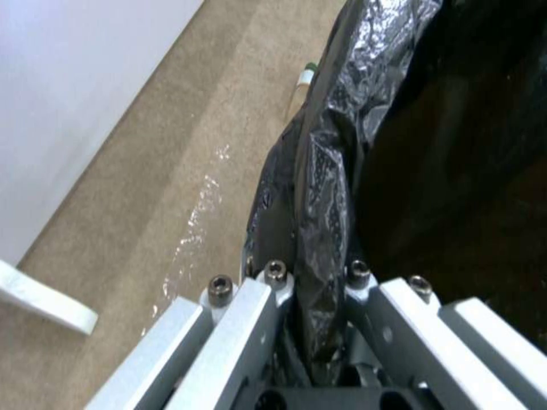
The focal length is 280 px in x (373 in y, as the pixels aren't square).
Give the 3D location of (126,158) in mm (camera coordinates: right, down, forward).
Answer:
(-300, -71, 566)

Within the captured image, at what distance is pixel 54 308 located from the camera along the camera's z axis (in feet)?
1.298

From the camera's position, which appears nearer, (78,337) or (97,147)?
(78,337)

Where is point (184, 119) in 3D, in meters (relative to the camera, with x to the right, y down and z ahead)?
(-0.204, -0.147, 0.641)

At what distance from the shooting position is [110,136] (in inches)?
22.48

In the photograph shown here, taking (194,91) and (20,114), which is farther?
(194,91)

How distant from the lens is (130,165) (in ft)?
1.843

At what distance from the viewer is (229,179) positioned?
24.02 inches

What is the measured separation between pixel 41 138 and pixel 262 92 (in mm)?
483

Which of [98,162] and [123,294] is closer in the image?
[123,294]

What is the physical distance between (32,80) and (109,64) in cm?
15.0

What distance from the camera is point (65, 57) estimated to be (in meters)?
0.403

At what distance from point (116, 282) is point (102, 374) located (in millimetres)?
109

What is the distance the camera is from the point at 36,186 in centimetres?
42.1

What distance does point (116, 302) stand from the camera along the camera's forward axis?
0.463 metres

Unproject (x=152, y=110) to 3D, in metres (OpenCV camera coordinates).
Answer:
(-0.273, -0.159, 0.628)

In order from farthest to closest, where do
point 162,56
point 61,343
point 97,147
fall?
point 162,56
point 97,147
point 61,343

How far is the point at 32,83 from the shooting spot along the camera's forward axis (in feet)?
1.199

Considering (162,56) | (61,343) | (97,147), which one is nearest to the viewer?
(61,343)

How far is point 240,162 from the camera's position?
636 millimetres

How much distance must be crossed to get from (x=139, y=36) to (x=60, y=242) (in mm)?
330

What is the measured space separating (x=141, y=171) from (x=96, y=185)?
0.081 meters

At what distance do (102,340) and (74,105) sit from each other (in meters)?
0.288
